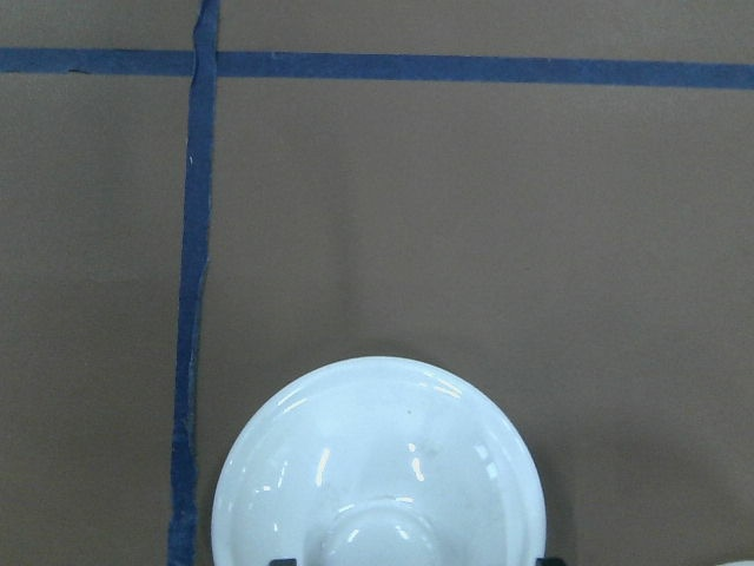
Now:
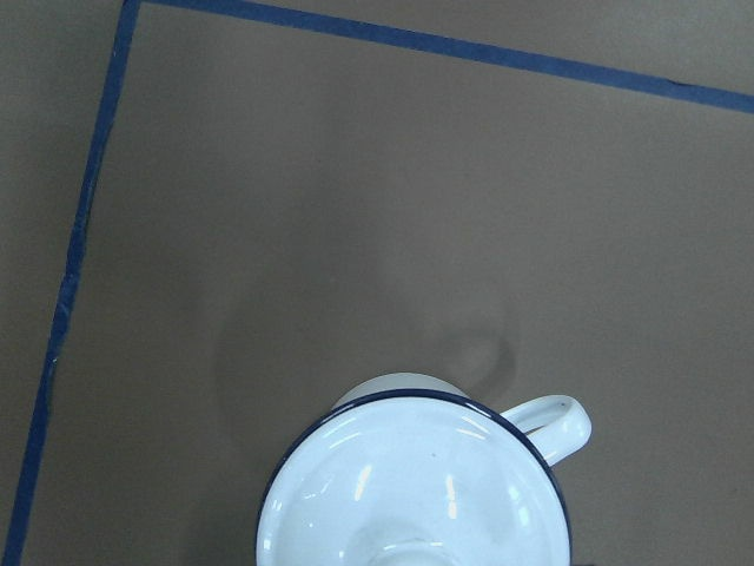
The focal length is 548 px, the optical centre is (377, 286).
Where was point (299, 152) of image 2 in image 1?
[497, 261]
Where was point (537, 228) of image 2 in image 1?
out of view
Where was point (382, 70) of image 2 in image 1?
[591, 123]
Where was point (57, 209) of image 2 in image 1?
[142, 411]
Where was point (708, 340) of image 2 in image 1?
out of view
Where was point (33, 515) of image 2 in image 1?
out of view
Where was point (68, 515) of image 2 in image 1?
out of view
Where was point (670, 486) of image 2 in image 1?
out of view
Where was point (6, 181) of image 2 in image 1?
[54, 381]
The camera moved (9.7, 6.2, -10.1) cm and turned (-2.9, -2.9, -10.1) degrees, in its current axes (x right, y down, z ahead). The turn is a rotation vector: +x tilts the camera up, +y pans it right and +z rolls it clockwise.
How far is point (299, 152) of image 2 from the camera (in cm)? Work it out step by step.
Same point in image 1: (497, 261)
Lens distortion: small
Corrected for the turn = (497, 261) rotated by (2.9, 2.9, 10.1) degrees = (532, 257)
Parallax in x = 532 - 299 = 233 px
Pixels from centre = 532 - 377 = 155 px
Depth = (focal length * move right - pixels from centre * move ahead) / parallax = (548 * 9.7 - 155 * (-10.1)) / 233 = (5315.6 - (-1565.5)) / 233 = 6881.1 / 233 = 29.5 cm
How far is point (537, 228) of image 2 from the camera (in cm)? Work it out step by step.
Same point in image 1: out of view, so can't triangulate
Depth by eye ~ 29.1 cm
